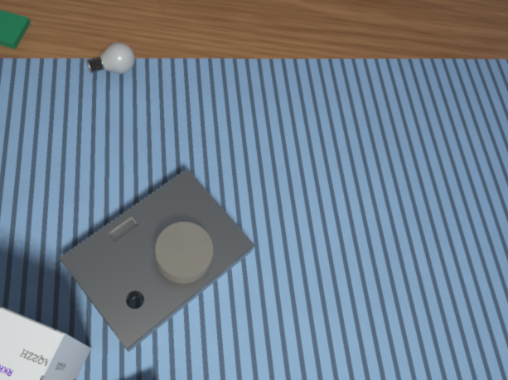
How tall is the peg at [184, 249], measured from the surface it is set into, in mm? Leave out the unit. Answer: 18
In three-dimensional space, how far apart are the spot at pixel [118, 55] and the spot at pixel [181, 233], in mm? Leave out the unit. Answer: 167
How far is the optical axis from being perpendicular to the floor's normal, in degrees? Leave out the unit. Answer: 64
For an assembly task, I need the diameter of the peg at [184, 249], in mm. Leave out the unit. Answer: 39
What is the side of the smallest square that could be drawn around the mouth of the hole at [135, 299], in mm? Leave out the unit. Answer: 12
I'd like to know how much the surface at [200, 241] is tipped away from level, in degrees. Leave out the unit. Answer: 0
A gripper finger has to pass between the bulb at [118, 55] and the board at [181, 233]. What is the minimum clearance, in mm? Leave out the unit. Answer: 107
